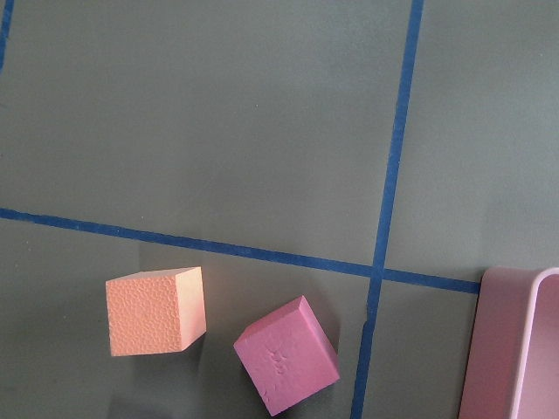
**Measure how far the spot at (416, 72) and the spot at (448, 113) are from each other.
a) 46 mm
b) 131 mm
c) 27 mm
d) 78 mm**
a) 46 mm

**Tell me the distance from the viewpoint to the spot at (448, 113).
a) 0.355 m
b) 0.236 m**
a) 0.355 m

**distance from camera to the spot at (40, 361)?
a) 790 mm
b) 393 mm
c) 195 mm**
b) 393 mm

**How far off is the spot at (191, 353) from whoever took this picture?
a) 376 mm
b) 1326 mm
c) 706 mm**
a) 376 mm

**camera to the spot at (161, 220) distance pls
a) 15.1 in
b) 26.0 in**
a) 15.1 in

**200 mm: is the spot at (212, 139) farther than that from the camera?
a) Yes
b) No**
a) Yes

